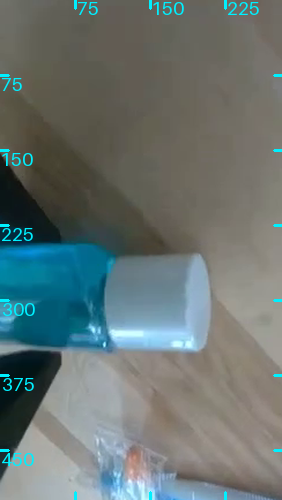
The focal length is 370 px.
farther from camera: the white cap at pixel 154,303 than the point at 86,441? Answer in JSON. {"estimate": false}
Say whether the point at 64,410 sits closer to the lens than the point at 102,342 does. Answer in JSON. {"estimate": false}
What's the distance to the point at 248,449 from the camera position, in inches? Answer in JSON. {"estimate_in": 3.8}
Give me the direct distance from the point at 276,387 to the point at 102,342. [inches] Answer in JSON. {"estimate_in": 1.7}
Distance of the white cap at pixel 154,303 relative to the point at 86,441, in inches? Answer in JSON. {"estimate_in": 3.0}
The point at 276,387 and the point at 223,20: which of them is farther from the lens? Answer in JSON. {"estimate": "point at 276,387"}
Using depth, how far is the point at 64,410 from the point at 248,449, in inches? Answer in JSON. {"estimate_in": 2.3}
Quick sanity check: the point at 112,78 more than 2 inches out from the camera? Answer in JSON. {"estimate": true}
